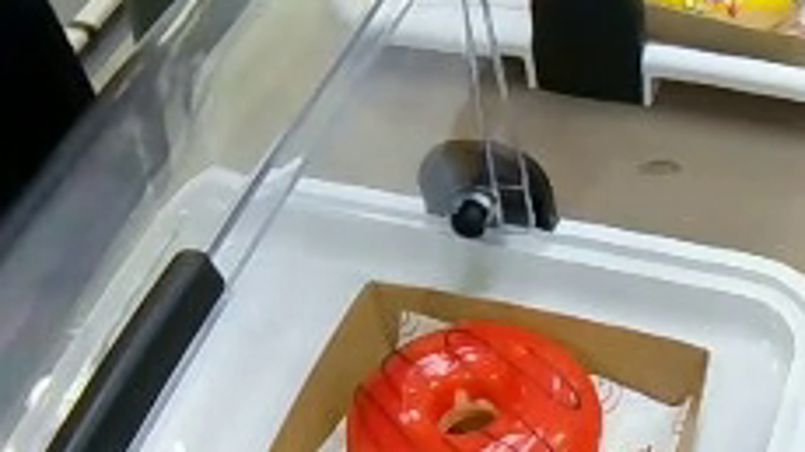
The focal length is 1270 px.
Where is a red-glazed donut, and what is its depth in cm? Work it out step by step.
Location: (474, 432)
Opposite edges: (348, 434), (600, 434)
Span in the image = 600 - 348 = 252 px
Real span ≈ 9.1 cm
Distance from the camera = focal length * real span / span in the image = 1270 * 9.1 / 252 = 45.9 cm
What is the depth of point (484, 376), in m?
0.46
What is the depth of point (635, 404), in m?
0.48
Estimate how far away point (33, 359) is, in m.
0.31
